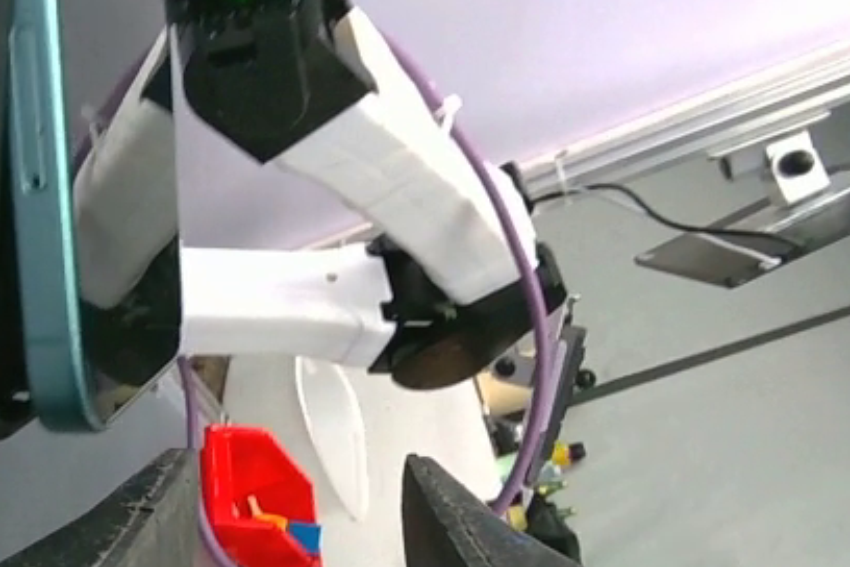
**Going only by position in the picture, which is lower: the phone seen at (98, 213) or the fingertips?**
the fingertips

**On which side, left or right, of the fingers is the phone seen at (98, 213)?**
left

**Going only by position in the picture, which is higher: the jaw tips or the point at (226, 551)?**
the jaw tips

